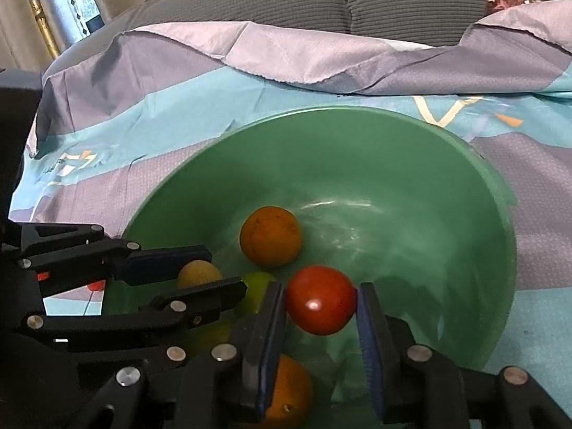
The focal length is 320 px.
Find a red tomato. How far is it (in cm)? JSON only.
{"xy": [322, 300], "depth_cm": 10.9}
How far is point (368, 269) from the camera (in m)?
0.202
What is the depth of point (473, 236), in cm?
14.9
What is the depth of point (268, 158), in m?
0.221
